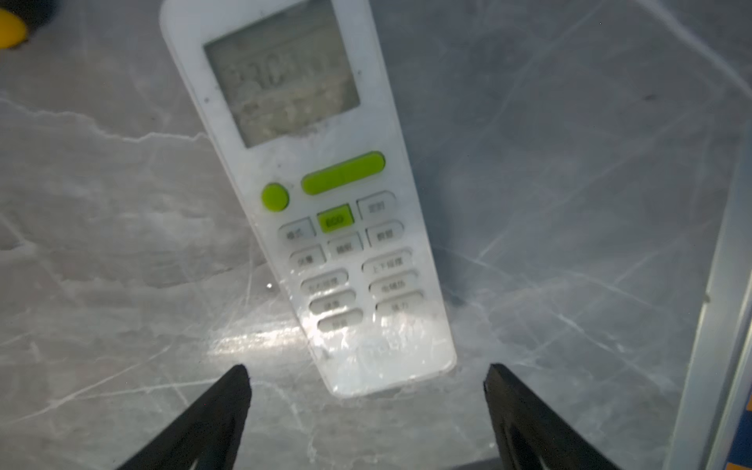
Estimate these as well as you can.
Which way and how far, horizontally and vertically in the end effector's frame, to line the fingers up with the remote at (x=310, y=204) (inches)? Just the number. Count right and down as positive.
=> (-0.7, -2.1)
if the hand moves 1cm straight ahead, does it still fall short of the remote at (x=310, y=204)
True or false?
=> True
